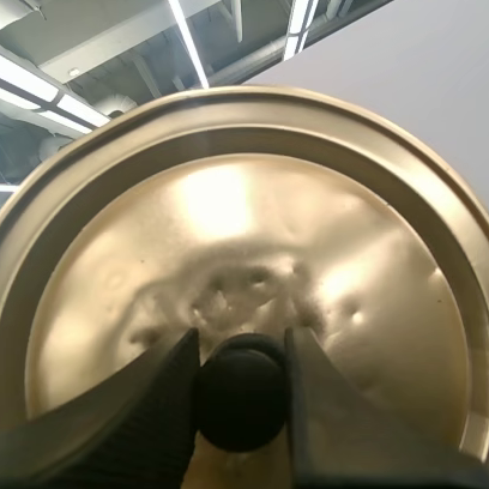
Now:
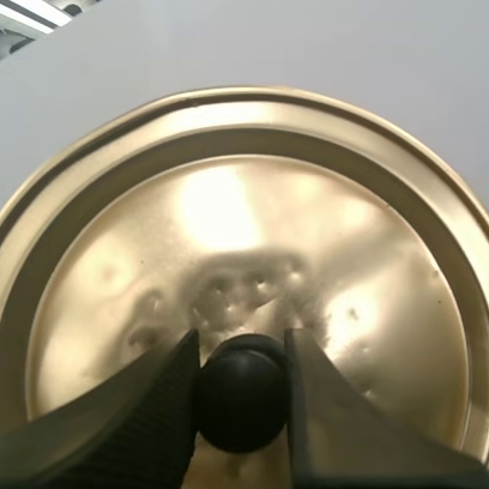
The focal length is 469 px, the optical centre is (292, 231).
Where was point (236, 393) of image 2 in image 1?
moved
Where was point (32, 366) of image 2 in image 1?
moved
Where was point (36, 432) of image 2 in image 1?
on the gripper
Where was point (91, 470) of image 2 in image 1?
on the gripper
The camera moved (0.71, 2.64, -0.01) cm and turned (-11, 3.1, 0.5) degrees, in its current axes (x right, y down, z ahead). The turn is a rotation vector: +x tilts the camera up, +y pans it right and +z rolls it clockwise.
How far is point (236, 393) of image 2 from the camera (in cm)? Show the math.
Match in image 1: it moved, so can't triangulate
Depth: about 11.7 cm
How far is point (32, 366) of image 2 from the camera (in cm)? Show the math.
Match in image 1: it moved, so can't triangulate
Depth: about 14.4 cm
